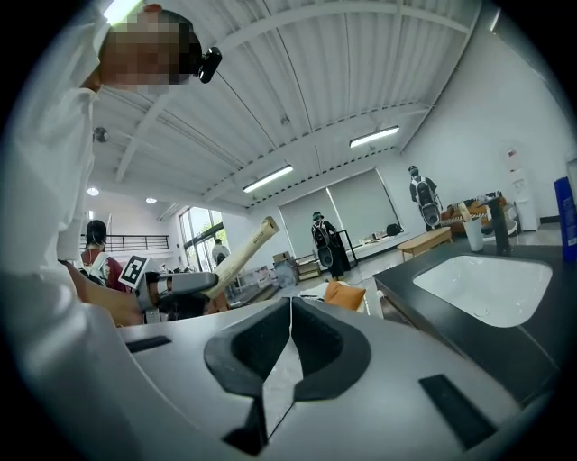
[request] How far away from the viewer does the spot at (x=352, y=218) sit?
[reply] Approx. 416 cm.
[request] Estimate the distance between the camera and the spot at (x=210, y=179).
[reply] Approx. 261 cm.
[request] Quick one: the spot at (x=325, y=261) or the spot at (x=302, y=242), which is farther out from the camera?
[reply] The spot at (x=302, y=242).
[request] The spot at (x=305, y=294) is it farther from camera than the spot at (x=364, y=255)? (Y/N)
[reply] N.
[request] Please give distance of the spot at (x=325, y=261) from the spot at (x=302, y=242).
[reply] Approx. 187 cm.
